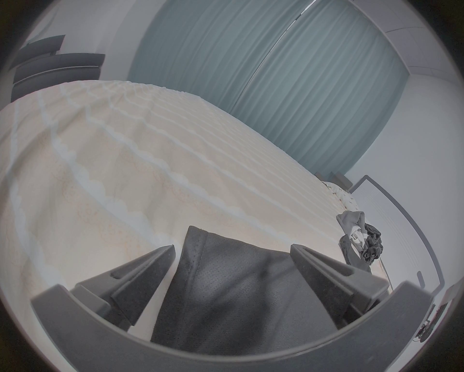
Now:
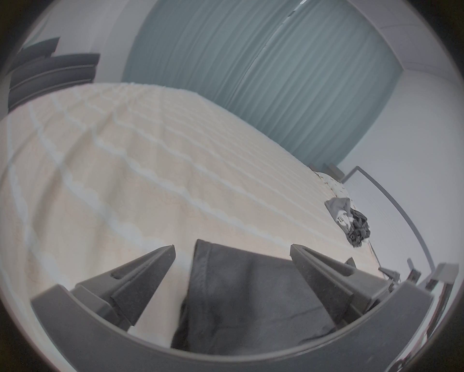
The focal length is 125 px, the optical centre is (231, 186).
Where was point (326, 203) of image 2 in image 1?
[338, 217]
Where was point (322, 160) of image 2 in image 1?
[330, 169]
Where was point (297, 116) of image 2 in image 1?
[304, 123]
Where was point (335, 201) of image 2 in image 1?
[348, 215]
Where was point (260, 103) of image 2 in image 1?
[265, 108]
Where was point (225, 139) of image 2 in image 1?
[224, 142]
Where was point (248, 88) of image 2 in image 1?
[253, 93]
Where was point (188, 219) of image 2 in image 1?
hidden
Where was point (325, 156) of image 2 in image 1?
[333, 164]
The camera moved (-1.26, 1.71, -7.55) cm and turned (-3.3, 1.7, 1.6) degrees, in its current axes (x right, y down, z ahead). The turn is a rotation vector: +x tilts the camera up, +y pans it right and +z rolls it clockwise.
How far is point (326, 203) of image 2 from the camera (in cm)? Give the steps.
Match in image 1: (338, 217)
Lens distortion: too large to triangulate
Depth ~ 58.1 cm
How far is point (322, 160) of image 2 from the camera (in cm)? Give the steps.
Match in image 1: (330, 169)
Lens distortion: too large to triangulate
Depth ~ 151.9 cm
